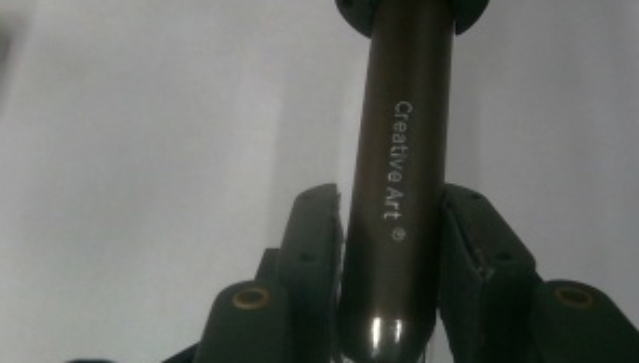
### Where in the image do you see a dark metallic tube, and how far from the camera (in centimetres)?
(398, 165), 8 cm

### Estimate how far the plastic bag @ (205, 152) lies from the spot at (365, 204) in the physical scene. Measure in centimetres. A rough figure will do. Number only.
plastic bag not visible

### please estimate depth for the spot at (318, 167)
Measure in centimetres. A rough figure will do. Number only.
16

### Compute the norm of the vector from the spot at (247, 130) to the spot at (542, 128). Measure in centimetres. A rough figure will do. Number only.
10

